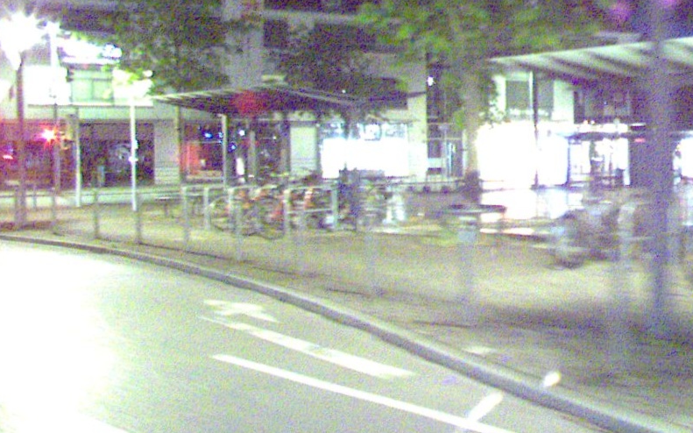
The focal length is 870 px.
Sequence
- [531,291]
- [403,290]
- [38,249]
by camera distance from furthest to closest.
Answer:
1. [38,249]
2. [403,290]
3. [531,291]

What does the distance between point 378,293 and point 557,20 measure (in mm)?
5694

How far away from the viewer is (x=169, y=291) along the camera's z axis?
11.1m

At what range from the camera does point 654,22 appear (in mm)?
6202

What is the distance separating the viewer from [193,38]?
21.3m

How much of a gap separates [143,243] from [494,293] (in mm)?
9165

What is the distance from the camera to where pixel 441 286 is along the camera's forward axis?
9.38 metres

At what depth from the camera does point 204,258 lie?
1339 cm

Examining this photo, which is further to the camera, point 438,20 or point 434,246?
point 438,20

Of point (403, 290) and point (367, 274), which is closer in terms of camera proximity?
point (403, 290)

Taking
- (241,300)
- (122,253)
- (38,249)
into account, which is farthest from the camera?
(38,249)

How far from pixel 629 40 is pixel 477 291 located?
3.02 meters

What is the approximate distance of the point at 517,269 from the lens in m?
10.2

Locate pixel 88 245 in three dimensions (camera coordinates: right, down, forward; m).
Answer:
(-4.36, 0.46, 16.64)

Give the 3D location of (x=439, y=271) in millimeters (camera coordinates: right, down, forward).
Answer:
(1117, 637, 10427)

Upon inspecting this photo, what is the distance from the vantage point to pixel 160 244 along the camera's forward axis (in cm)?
1599

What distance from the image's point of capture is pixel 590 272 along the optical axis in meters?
9.75

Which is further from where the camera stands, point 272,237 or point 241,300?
point 272,237

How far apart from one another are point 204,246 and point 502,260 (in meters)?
5.86

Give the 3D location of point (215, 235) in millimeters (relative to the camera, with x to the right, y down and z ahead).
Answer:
(-2315, 320, 17042)

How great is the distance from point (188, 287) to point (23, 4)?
1694 inches

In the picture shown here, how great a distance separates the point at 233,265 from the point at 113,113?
135 feet

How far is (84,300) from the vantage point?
1052 cm
